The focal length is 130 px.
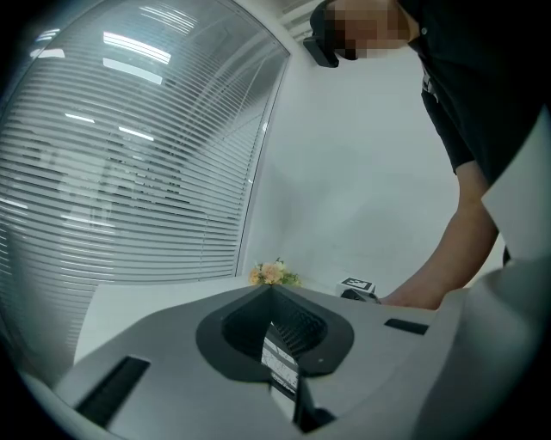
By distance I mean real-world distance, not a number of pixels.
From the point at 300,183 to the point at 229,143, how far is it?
374 millimetres

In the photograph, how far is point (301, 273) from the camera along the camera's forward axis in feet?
1.87

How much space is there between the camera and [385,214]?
442mm

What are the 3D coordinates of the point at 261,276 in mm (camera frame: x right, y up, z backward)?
(-58, -243, -533)

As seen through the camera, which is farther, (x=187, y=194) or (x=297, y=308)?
(x=187, y=194)

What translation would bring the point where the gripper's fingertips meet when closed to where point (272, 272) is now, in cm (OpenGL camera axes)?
(-1.8, -17.4, -42.5)

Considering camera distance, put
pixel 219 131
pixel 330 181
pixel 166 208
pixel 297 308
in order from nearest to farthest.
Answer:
pixel 297 308
pixel 166 208
pixel 219 131
pixel 330 181

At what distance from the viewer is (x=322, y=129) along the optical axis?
60.7 cm

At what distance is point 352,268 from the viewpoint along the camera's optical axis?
0.48 metres

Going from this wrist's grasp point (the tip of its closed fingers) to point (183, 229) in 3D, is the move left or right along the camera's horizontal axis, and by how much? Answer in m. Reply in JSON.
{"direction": "left", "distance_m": 0.315}

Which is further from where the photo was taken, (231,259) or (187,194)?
(231,259)

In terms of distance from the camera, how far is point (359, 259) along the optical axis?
0.47 meters

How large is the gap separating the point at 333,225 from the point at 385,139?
51.2 cm

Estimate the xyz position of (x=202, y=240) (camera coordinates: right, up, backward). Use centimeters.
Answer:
(-26.5, -7.4, -44.0)

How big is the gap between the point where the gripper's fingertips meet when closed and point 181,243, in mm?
424

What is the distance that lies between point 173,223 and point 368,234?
0.72m

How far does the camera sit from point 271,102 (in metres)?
0.60

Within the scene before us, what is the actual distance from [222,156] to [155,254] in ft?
1.41

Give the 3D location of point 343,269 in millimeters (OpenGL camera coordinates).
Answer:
(293, -209, -492)

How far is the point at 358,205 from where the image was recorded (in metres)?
0.50

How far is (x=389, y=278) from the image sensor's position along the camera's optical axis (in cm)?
39.6

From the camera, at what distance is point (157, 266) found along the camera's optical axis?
0.32 m

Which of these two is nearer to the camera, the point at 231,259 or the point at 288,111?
the point at 231,259

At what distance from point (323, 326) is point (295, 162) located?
695 mm

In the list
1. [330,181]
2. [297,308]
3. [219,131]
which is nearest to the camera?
[297,308]

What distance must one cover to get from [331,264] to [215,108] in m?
0.81

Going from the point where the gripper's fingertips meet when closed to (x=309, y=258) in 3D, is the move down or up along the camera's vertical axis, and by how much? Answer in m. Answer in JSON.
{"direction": "down", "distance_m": 0.119}
